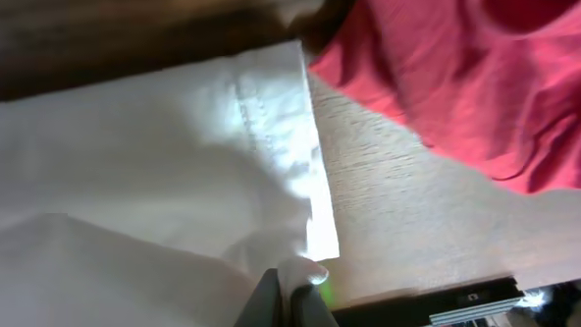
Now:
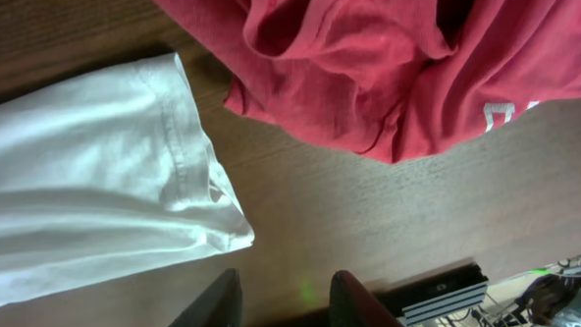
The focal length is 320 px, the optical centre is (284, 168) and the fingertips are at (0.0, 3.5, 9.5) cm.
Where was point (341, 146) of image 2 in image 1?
[482, 169]
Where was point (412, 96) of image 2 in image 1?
out of view
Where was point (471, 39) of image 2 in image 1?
out of view
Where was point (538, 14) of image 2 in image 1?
out of view
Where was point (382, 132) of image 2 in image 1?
[535, 154]
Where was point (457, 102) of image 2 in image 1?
out of view
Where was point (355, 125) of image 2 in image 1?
[517, 142]
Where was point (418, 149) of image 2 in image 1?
[561, 179]
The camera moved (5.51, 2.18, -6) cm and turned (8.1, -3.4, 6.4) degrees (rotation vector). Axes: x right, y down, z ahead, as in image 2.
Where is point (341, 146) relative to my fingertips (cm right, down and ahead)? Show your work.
Same point in image 1: (482, 169)
Lens distortion: small
Without the rotation = (482, 169) rotated by (-8.1, 3.4, -6.4) degrees = (512, 191)
Disparity in x = 512 − 341 = 171 px
Pixels from centre = 512 − 284 = 228 px
Depth = (focal length × move right − pixels from centre × move ahead) ÷ disparity = (320 × 5.51 − 228 × (-6)) ÷ 171 = (1763.2 − (-1368)) ÷ 171 = 3131.2 ÷ 171 = 18.3 cm
Right of the camera = (x − centre x) × depth ÷ focal length = (341 − 284) × 18.3 ÷ 320 = 3.3 cm
Down from the camera = (y − centre y) × depth ÷ focal length = (146 − 168) × 18.3 ÷ 320 = -1.3 cm
From the fingertips = (right, down, depth) − fingertips = (3.3, -1.3, 18.3) − (0.0, 3.5, 9.5) = (3.3, -4.8, 8.8) cm
Between the fingers? no
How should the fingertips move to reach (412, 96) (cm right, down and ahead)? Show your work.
Same point in image 1: out of view, so can't triangulate
Depth ≈ 17.9 cm
Right of the camera = (x − centre x) × depth ÷ focal length = (412 − 284) × 17.9 ÷ 320 = 7.2 cm
Down from the camera = (y − centre y) × depth ÷ focal length = (96 − 168) × 17.9 ÷ 320 = -4.0 cm
From the fingertips = (right, down, depth) − fingertips = (7.2, -4.0, 17.9) − (0.0, 3.5, 9.5) = (7.2, -7.5, 8.4) cm
Between the fingers? no
